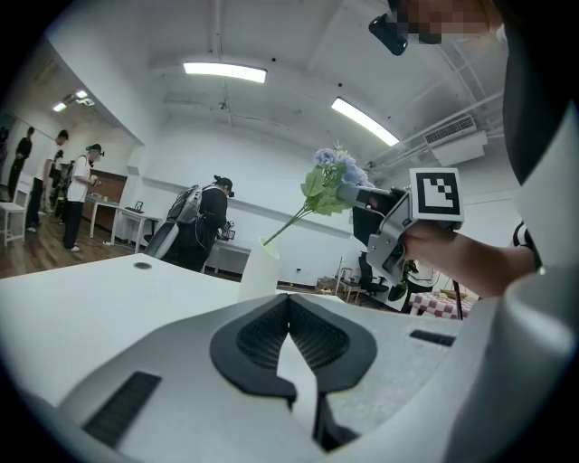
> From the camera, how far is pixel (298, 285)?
about 2.79 m
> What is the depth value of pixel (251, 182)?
about 2.57 m
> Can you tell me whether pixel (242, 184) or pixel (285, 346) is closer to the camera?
pixel (285, 346)
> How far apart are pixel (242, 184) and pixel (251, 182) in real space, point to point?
about 0.18 m
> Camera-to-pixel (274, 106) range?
about 2.01 m
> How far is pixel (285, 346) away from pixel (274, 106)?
about 3.10 m
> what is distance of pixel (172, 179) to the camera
about 2.17 m
